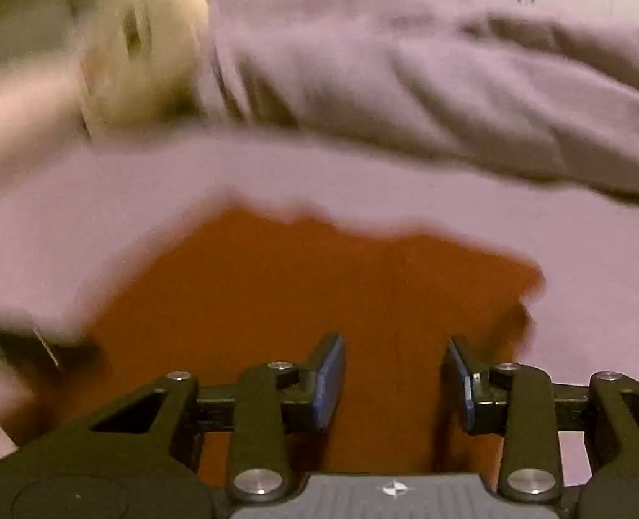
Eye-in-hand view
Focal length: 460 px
How far from the camera would you say the spot at (611, 487) is?
1: 48 millimetres
2: 13 millimetres
3: 31 millimetres
4: 20 millimetres
1

Which of the two, the spot at (142, 193) or the spot at (540, 300), is further from the camera?
1: the spot at (142, 193)
2: the spot at (540, 300)
1

Work out how far the spot at (516, 377) is from the camera's viewpoint.
1: 47 millimetres
2: 91 millimetres
3: 179 millimetres
2

Distance of the spot at (7, 281) from the lens?
1: 85 millimetres
2: 41 millimetres
3: 363 millimetres
4: 175 millimetres
3

In this picture, how far from the camera is the spot at (571, 370)?
1: 675 millimetres
2: 385 millimetres
3: 220 millimetres
3

